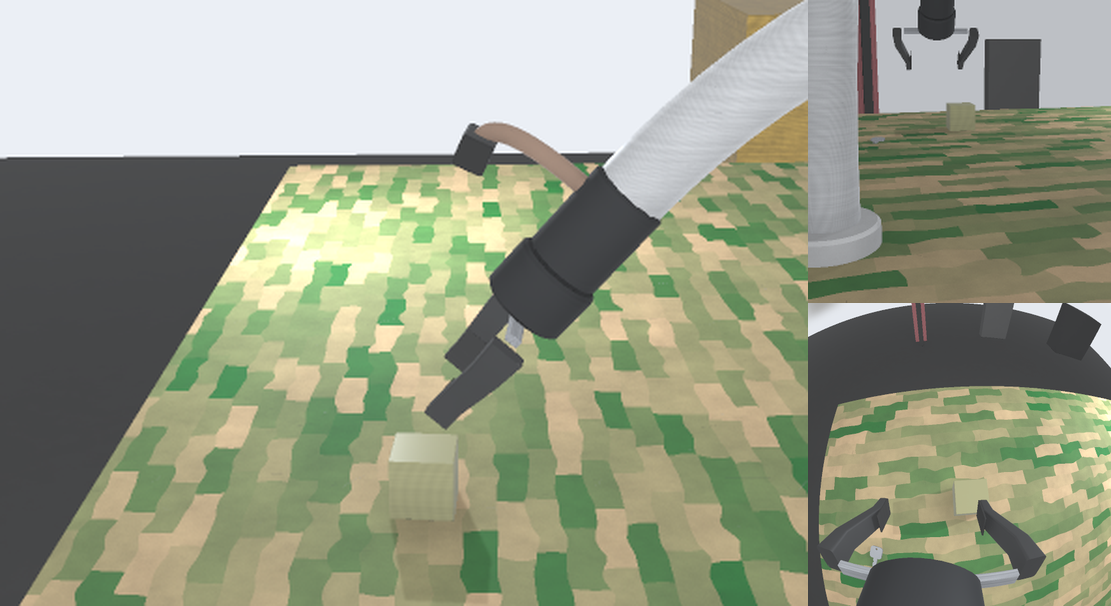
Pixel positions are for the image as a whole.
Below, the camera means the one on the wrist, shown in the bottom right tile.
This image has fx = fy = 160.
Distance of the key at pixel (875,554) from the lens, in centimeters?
23 centimeters.
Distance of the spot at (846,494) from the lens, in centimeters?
27 centimeters.
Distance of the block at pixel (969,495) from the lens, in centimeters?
24 centimeters.
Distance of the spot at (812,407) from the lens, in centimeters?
121 centimeters.
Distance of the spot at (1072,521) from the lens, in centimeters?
29 centimeters.
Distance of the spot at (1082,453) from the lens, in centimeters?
37 centimeters.
